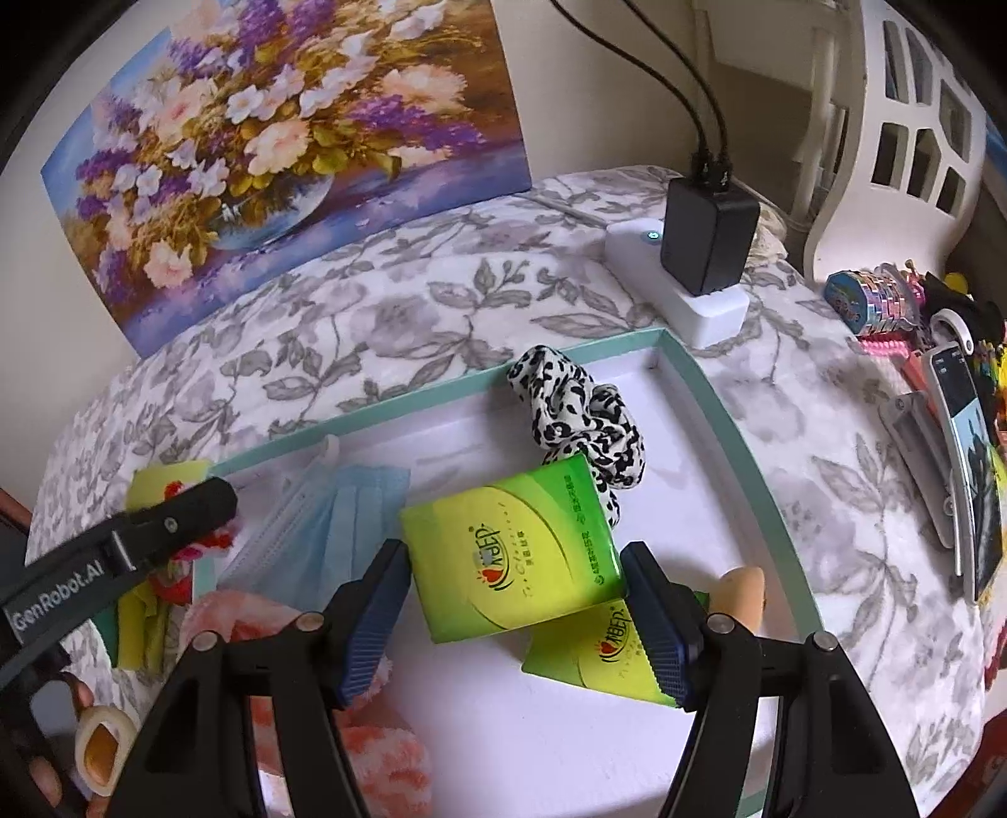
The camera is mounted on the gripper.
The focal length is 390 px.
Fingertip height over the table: 5 centimetres.
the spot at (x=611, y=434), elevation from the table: 5 centimetres.
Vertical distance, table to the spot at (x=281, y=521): 5 centimetres.
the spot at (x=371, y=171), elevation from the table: 7 centimetres.
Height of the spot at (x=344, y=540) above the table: 4 centimetres.
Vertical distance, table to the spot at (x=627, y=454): 4 centimetres.
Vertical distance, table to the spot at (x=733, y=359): 0 centimetres.
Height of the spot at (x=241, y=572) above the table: 5 centimetres.
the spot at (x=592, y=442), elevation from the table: 5 centimetres.
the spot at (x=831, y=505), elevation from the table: 0 centimetres.
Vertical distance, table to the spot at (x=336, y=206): 5 centimetres.
